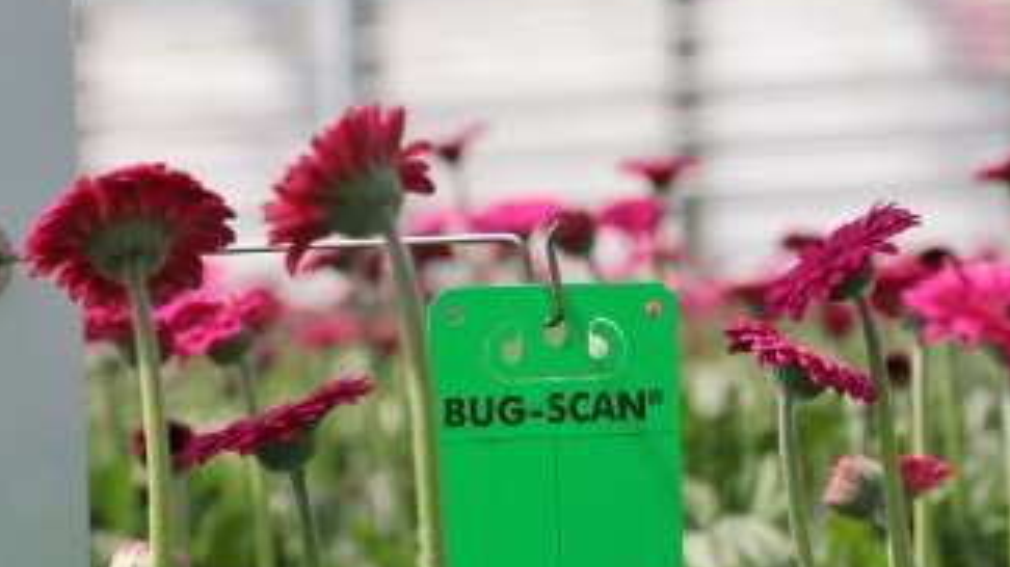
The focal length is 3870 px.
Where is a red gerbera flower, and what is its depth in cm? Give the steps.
Pixel: (129, 235)
Endpoints: (23, 253), (232, 213)
Apparent size = √((232 − 23)² + (253 − 213)²) = 213 px
Physical size ≈ 8.1 cm
Depth = focal length × physical size ÷ apparent size = 3870 × 8.1 ÷ 213 = 147.2 cm
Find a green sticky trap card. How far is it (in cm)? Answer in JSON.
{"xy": [556, 528], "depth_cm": 164.1}
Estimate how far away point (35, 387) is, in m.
1.745
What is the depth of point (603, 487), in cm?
164.9
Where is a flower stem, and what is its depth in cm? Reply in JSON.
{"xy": [157, 556], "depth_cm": 150.8}
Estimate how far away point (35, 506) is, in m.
1.735
